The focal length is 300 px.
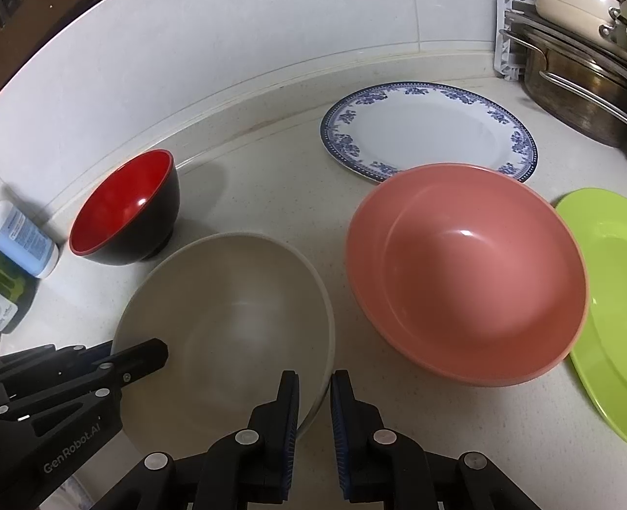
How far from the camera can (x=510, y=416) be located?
0.120m

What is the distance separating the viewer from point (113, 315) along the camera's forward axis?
8.89 inches

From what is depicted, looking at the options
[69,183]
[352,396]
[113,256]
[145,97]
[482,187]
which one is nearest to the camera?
[352,396]

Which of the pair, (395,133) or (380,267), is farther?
(395,133)

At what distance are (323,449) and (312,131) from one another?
0.301 meters

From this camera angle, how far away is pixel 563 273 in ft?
0.394

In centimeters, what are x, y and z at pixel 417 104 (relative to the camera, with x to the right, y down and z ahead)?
(12.2, -18.4, 31.4)

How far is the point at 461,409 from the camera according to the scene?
0.131m

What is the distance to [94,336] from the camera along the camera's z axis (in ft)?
0.714

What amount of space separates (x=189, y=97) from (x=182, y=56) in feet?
0.178

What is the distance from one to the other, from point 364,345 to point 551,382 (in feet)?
0.397

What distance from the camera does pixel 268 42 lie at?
0.278 m

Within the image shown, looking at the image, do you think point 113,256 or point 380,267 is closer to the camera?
point 380,267

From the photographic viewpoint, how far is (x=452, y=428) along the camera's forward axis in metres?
0.126

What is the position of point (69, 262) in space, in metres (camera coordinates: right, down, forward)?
(-0.322, -0.003, 0.302)

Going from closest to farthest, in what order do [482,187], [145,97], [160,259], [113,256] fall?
[482,187] < [113,256] < [160,259] < [145,97]

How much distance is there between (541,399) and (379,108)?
0.320 meters

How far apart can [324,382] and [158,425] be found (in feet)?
0.324

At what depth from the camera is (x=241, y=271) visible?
0.569 ft

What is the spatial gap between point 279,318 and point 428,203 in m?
0.113

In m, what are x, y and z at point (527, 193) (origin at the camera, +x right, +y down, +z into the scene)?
(0.125, -0.041, 0.143)

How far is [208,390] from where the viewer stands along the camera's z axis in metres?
0.160
